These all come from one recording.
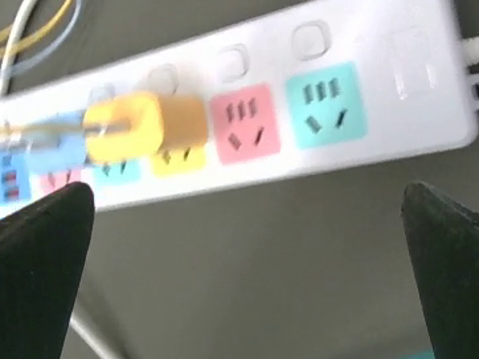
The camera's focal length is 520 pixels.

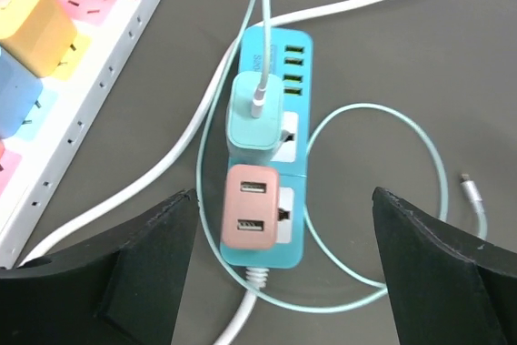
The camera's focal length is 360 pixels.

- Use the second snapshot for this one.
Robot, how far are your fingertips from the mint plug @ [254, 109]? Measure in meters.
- 0.051 meters
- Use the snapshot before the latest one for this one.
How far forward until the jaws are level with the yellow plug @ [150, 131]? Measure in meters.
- 0.063 meters
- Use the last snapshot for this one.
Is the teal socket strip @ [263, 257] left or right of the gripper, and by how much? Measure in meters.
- left 0.011 meters
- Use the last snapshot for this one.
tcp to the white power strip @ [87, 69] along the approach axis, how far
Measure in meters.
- 0.101 meters
